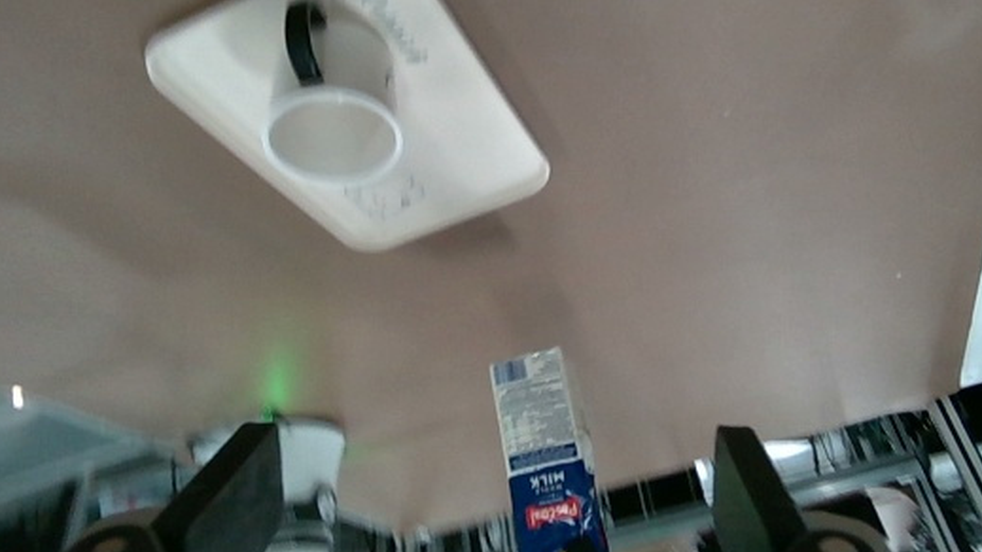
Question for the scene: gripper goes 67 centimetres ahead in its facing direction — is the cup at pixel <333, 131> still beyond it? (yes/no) No
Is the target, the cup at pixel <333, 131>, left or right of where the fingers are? Left
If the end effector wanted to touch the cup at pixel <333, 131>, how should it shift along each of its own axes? 14.7 centimetres to the left, 7.0 centimetres up, 39.0 centimetres forward
